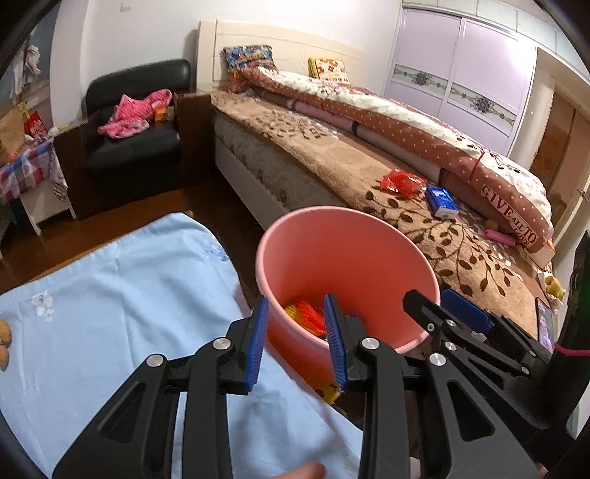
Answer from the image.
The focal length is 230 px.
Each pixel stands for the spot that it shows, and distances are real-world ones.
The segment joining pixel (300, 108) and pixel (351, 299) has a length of 84.4 centimetres.
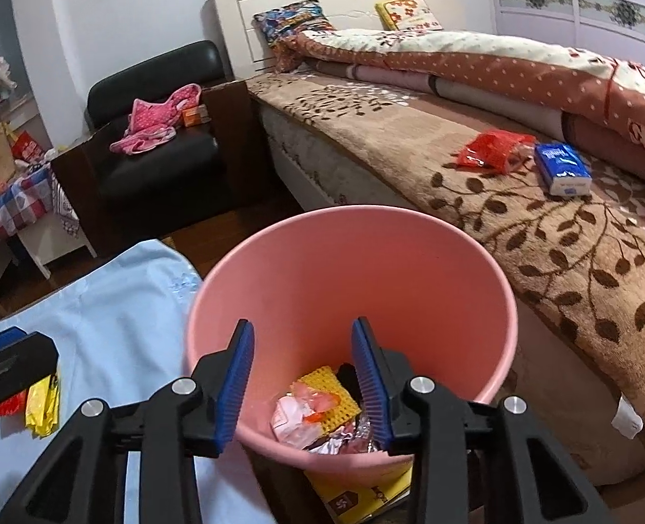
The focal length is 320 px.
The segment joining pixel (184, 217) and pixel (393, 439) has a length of 137.9 centimetres.
